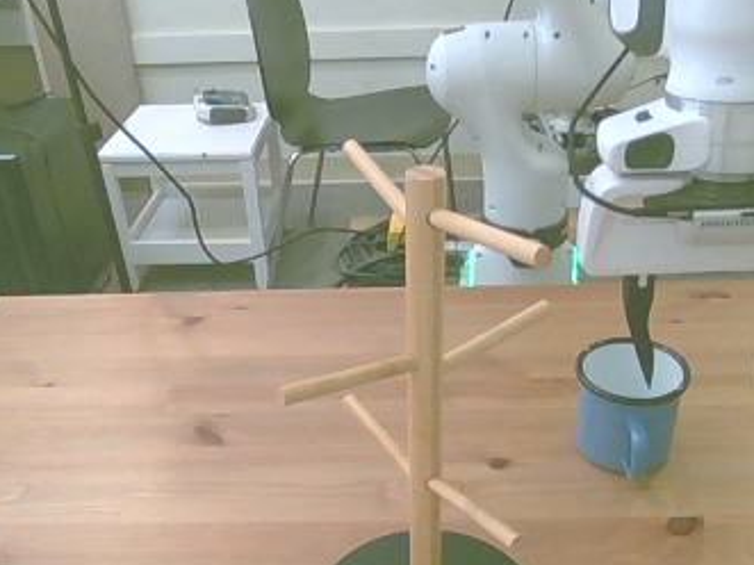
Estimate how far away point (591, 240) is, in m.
0.626
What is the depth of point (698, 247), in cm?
62.5
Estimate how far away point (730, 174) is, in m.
0.575
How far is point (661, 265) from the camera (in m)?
0.634
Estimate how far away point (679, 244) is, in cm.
62.5
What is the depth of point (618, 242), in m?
0.628
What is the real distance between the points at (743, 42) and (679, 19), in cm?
4.3
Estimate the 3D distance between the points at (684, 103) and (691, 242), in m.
0.100
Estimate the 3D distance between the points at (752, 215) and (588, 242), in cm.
11.1
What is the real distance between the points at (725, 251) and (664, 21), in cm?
16.1
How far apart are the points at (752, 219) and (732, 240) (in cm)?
1.9
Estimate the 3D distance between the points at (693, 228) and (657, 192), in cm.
3.9
